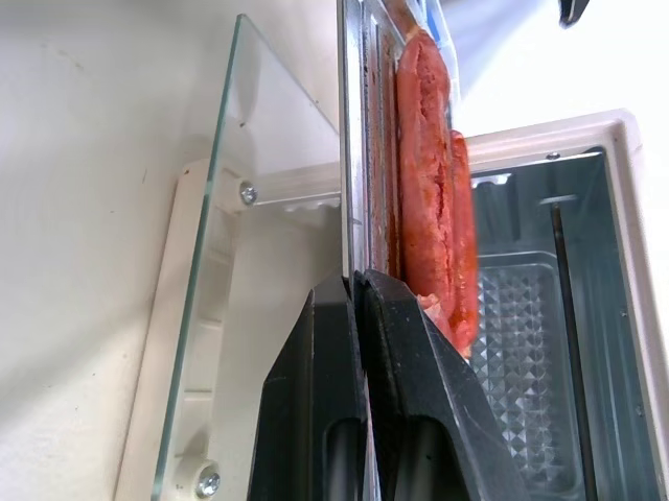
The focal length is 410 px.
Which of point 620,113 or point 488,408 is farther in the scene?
point 620,113

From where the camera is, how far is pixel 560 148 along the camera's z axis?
24.2cm

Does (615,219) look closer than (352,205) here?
No

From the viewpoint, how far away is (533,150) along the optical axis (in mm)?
249

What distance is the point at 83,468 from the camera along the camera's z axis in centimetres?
13.9

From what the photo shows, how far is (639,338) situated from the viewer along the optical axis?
0.201 meters

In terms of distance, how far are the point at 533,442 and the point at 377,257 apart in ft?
0.995

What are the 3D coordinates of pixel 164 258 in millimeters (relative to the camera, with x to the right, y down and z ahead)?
(-71, 4, 178)

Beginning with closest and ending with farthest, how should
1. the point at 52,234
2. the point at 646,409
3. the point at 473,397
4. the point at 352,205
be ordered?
the point at 473,397 < the point at 352,205 < the point at 52,234 < the point at 646,409

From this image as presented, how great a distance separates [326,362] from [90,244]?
128 millimetres

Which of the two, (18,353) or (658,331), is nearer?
(18,353)

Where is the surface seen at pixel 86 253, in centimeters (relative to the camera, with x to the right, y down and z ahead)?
(-9.0, 0.1, 15.2)

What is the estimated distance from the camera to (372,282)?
0.084 metres

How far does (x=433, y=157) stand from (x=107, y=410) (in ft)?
0.478

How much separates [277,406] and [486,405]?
0.032m

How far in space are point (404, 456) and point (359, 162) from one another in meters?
0.071

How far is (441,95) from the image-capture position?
135mm

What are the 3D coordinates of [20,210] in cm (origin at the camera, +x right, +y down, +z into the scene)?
(-10.1, -1.3, 13.4)

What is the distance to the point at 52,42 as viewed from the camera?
14.0 centimetres

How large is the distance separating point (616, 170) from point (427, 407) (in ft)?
0.724

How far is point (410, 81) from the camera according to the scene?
0.436 feet

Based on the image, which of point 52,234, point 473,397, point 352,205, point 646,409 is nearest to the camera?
point 473,397

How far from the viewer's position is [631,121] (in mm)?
217
